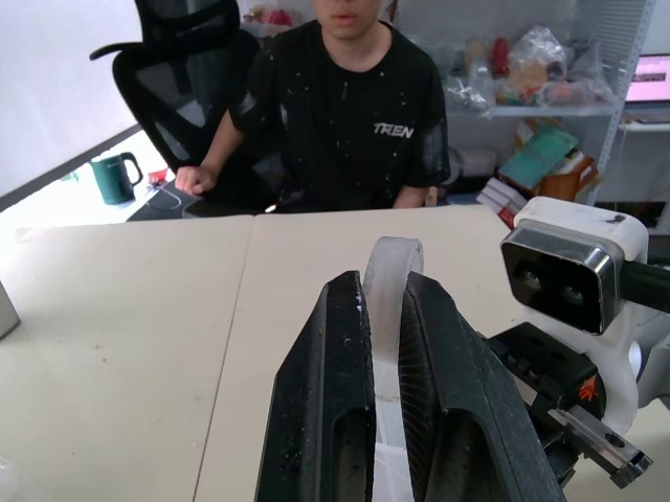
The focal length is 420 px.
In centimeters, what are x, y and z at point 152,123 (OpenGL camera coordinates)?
(-42.5, 30.2, -94.9)

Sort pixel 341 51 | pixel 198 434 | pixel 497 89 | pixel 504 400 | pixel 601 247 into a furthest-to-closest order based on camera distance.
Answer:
pixel 497 89 > pixel 341 51 > pixel 198 434 > pixel 601 247 > pixel 504 400

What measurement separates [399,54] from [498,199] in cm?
87.4

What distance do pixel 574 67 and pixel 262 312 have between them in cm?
154.4

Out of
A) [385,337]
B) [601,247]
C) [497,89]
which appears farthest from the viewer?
[497,89]

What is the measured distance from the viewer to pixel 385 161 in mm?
891

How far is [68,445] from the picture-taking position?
0.314 m

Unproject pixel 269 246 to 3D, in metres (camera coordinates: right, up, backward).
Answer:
(-0.093, 0.010, -0.582)

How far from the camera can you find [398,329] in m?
0.090

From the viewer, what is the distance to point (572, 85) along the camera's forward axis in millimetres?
1392

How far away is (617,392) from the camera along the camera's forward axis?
0.571 feet

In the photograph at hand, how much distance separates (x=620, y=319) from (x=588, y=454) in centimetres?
5.5

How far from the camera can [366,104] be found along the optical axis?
84.7cm

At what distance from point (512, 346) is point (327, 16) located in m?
0.753

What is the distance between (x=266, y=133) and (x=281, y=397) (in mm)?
935

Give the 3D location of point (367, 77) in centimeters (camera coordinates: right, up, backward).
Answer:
(6.6, 35.7, -83.1)

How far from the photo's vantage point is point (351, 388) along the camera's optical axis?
6.1 centimetres

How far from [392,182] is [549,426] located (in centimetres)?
79.3

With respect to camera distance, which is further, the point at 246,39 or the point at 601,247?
the point at 246,39

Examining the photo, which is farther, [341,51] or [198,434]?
[341,51]

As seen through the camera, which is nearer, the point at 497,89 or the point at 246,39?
the point at 246,39

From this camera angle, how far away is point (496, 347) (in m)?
0.174

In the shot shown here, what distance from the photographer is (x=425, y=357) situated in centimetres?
6.8
